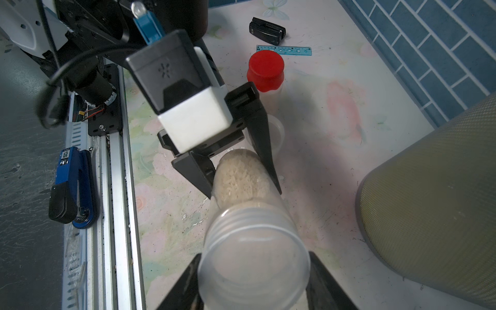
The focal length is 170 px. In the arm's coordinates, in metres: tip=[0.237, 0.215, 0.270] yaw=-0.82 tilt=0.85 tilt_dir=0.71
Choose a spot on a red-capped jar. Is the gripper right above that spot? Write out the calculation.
Red-capped jar: pixel (265, 69)
Going straight down, the gripper lands at: (244, 243)
Error right in the picture ≈ 0.030 m
Error up in the picture ≈ 0.276 m
Picture right, in the arm's axes = (cos(yaw), sin(yaw)) = (cos(-0.82), sin(-0.82)) = (0.682, -0.731)
Picture up, in the arm's axes = (-sin(yaw), cos(yaw)) = (0.731, 0.682)
Move = error right × picture right + error up × picture up = 0.030 × (0.682, -0.731) + 0.276 × (0.731, 0.682) = (0.222, 0.166) m
Goal = tip + move = (0.237, 0.215) + (0.222, 0.166) = (0.459, 0.381) m
Distance to move = √(0.222² + 0.166²) = 0.277 m
Lined up (within 0.02 m)? 0.277 ≥ 0.02, so no
